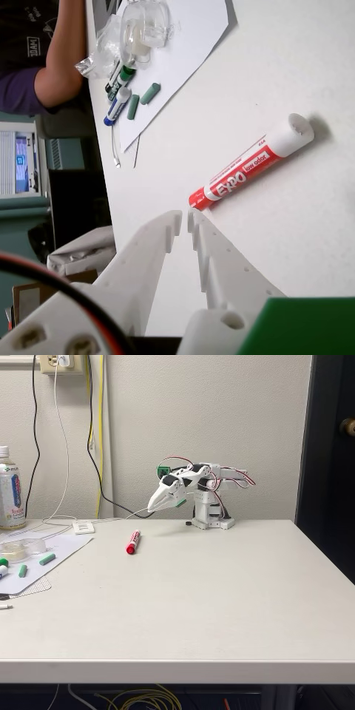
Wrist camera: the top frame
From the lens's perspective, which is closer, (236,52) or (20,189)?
(236,52)

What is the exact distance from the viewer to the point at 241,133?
0.195 m

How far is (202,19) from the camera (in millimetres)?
224

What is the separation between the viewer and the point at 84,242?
51.64 inches

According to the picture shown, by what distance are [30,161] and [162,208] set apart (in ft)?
8.289

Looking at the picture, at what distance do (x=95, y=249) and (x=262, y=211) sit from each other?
4.318 feet

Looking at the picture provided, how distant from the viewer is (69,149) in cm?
249.9

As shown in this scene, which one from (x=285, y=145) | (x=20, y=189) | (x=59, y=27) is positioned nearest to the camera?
(x=285, y=145)

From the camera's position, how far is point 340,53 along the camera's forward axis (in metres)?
0.132

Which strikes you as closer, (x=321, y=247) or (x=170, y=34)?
(x=321, y=247)

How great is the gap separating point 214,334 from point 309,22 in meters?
0.161

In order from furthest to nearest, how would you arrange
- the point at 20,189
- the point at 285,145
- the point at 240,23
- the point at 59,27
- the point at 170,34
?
the point at 20,189
the point at 59,27
the point at 170,34
the point at 240,23
the point at 285,145

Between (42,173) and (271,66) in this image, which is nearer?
(271,66)

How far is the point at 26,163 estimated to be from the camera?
2.404 metres

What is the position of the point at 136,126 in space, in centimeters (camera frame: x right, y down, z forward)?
(-6.0, -7.5, 37.6)

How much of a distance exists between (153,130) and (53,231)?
1.598 metres

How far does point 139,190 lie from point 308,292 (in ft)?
0.892

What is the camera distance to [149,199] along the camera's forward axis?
355 millimetres

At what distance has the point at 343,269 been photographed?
13.8cm

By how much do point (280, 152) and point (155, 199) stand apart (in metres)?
0.212

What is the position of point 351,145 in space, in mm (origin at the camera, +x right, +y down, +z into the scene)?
(87, -16, 131)

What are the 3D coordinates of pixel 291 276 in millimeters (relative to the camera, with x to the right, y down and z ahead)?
(73, 64, 167)

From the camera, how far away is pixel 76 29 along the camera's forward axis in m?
0.590
